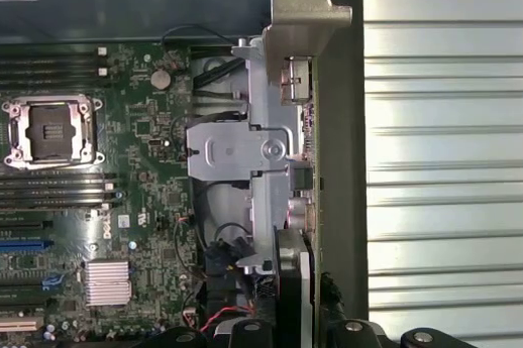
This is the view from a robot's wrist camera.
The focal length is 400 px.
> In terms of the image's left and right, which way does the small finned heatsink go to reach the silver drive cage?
Right.
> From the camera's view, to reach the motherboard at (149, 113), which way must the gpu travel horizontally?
Left.
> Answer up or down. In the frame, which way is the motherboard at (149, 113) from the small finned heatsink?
Up.
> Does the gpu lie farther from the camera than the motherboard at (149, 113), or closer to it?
Closer.
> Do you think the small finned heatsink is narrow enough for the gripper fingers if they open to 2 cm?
No.
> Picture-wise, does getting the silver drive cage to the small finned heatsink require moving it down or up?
Down.
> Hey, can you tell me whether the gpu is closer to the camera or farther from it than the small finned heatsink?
Closer.
